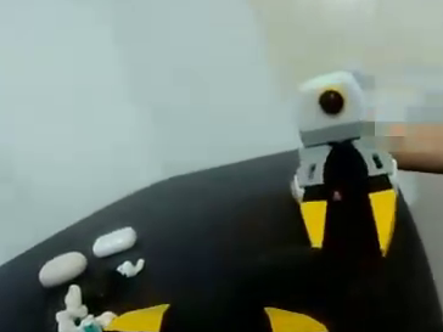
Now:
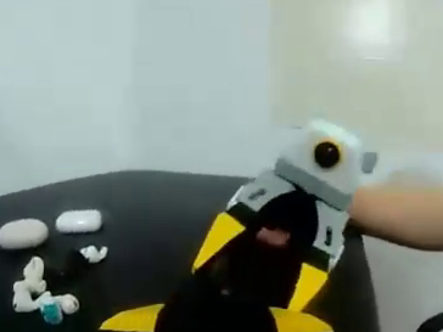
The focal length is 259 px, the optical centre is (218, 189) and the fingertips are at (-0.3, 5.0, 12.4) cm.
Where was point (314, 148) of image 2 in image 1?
[318, 101]
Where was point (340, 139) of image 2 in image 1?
[337, 82]
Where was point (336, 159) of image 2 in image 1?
[341, 102]
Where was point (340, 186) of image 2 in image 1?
[353, 119]
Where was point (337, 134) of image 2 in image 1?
[334, 79]
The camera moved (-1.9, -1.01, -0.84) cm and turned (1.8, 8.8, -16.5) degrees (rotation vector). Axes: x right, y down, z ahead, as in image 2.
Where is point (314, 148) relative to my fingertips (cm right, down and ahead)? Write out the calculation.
Same point in image 1: (318, 101)
Lens distortion: too large to triangulate
Depth by eye ~ 20.6 cm
Right of the camera ~ 8.2 cm
Down from the camera ~ -3.4 cm
Offset = (right, down, depth) - fingertips = (8.2, -3.4, 20.6) - (-0.3, 5.0, 12.4) = (8.5, -8.4, 8.2) cm
Between the fingers? no
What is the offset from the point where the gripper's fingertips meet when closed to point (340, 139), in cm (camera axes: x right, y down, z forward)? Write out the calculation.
Same point in image 1: (337, 82)
Lens distortion: too large to triangulate
Depth by eye ~ 19.5 cm
Right of the camera ~ 10.2 cm
Down from the camera ~ -4.2 cm
Offset = (right, down, depth) - fingertips = (10.2, -4.2, 19.5) - (-0.3, 5.0, 12.4) = (10.5, -9.2, 7.1) cm
Between the fingers? no
